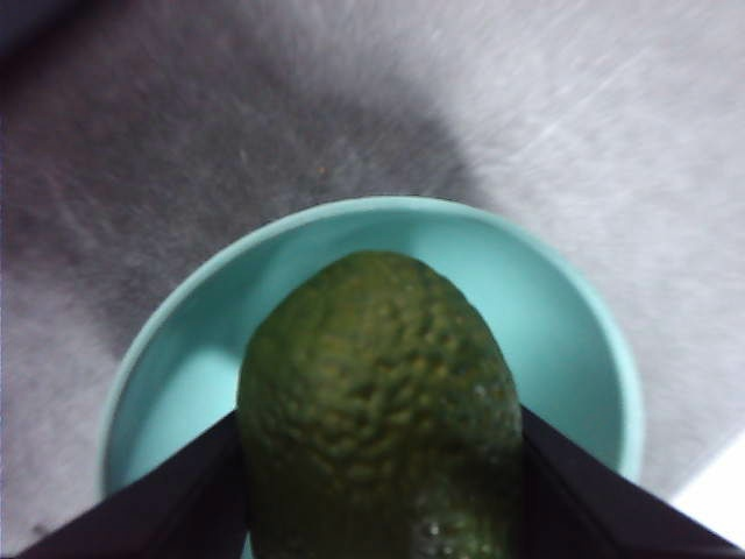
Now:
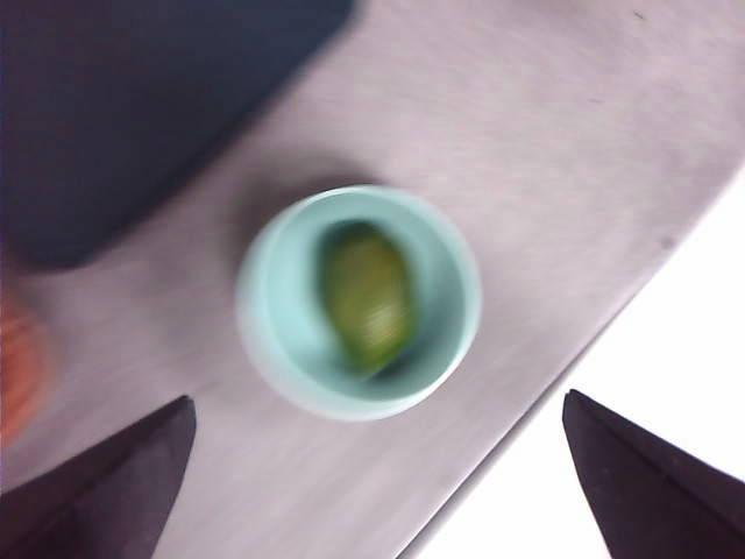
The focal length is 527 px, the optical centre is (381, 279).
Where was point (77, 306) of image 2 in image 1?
out of view
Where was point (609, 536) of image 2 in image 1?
on the gripper
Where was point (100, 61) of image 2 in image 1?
out of view
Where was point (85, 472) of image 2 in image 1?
on the gripper
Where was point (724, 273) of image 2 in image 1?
out of view
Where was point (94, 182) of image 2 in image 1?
out of view
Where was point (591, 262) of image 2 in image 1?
out of view
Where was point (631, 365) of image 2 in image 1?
out of view
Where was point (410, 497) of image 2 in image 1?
out of view
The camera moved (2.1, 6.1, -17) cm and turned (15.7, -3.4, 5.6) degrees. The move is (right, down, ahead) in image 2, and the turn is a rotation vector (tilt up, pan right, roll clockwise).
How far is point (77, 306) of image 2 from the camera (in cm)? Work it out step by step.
Same point in image 1: out of view, so can't triangulate
Depth by eye ≈ 30.9 cm
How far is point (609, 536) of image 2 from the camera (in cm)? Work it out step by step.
Same point in image 1: it moves with the camera, so can't triangulate
Depth by eye ≈ 10.3 cm
